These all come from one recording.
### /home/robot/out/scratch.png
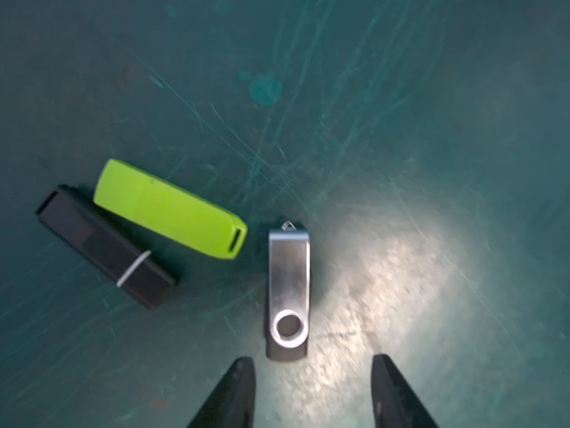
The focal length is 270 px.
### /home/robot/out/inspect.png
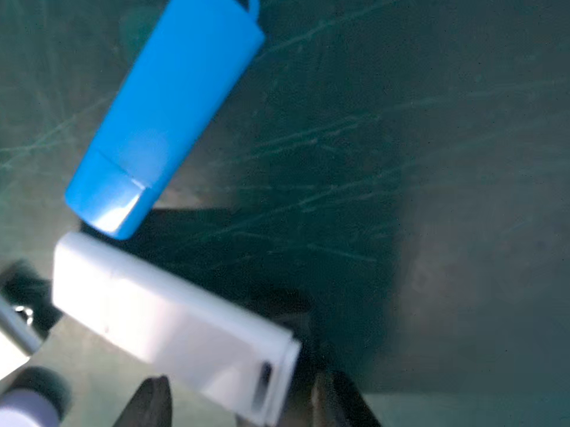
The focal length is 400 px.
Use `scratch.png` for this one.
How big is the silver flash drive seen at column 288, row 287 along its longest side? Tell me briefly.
Best guess, 5.8cm.

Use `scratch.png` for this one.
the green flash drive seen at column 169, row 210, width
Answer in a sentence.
That'd be about 1.9cm.

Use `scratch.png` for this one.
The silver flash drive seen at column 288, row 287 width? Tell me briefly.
Somewhere near 1.9cm.

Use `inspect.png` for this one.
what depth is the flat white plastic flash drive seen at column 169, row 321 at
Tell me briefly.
About 8.6cm from the camera.

